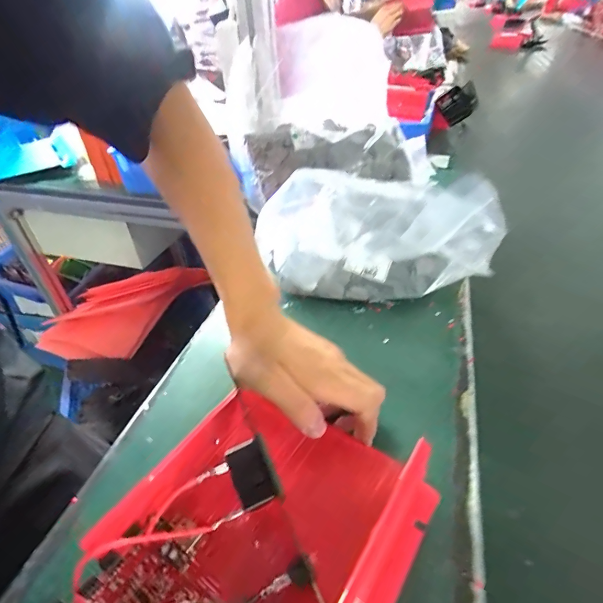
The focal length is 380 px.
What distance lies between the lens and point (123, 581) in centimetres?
22.8

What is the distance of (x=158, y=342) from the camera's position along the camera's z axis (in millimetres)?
1049

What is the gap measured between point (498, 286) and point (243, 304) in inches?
61.78

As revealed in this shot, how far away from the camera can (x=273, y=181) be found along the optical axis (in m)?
0.534

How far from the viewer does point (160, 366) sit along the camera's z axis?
1.033 metres

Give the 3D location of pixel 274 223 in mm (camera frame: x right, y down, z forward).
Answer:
(-31, -88, 426)

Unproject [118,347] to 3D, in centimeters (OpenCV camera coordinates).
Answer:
(-49.3, 12.5, 101.5)

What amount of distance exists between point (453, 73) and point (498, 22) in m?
0.984

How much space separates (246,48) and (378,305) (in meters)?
0.388

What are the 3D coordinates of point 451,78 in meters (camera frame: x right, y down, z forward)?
(0.587, -0.873, 1.472)

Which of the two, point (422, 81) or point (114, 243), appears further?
point (114, 243)

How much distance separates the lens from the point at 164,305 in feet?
3.550

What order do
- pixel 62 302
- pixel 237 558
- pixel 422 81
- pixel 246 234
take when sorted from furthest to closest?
pixel 62 302, pixel 422 81, pixel 246 234, pixel 237 558

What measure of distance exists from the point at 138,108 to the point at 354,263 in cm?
23.3

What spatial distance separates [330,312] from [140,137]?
0.251 meters

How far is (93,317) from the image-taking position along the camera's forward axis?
1024mm

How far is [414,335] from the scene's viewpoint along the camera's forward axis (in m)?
0.387

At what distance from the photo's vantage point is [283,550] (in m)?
0.228

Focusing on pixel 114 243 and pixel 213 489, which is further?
pixel 114 243

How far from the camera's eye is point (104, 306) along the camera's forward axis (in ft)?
3.434

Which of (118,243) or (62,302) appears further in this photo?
(62,302)

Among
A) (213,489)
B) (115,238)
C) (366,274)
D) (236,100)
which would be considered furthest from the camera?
(115,238)

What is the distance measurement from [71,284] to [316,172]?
114.9 centimetres
